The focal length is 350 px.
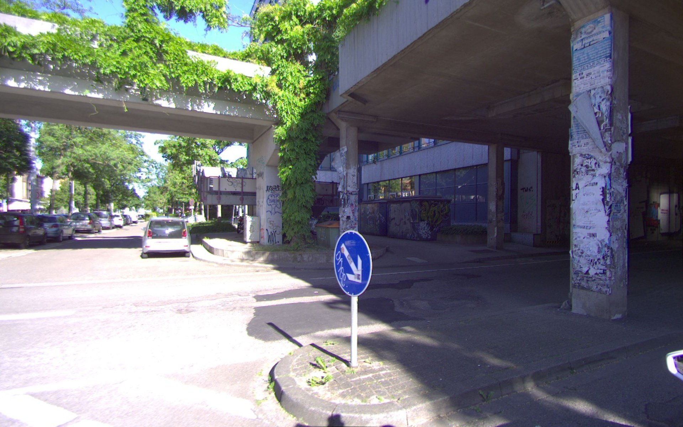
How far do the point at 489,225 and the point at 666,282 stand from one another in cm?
849

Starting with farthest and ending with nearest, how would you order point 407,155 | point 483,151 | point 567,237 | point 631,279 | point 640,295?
1. point 407,155
2. point 483,151
3. point 631,279
4. point 640,295
5. point 567,237

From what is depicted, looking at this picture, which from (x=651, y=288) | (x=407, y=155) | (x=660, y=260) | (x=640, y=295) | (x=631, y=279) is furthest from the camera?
(x=407, y=155)

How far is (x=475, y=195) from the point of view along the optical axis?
20405 millimetres

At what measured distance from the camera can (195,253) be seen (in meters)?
12.9

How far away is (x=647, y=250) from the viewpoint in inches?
593

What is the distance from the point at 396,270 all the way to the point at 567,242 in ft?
16.8

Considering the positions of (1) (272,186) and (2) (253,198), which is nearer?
(1) (272,186)

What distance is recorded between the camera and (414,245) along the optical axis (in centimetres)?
1512

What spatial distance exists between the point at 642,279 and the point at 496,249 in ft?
21.7

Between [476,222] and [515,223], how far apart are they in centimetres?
215

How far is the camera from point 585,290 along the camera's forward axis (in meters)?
5.10

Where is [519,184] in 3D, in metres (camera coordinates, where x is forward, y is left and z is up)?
(18.29, -9.16, 1.56)

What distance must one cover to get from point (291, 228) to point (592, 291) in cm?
876

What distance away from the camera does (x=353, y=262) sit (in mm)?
3201

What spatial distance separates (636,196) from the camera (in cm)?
2139

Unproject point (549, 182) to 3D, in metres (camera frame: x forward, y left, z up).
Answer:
(17.80, -10.46, 1.65)

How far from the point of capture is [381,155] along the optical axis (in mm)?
29584

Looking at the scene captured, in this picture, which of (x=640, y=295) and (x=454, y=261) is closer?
(x=640, y=295)

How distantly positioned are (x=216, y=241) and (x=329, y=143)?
6796mm

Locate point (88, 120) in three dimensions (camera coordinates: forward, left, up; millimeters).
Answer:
(13063, 9520, 3417)

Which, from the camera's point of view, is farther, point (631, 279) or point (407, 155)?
point (407, 155)

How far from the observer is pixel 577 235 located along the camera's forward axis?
17.1 feet
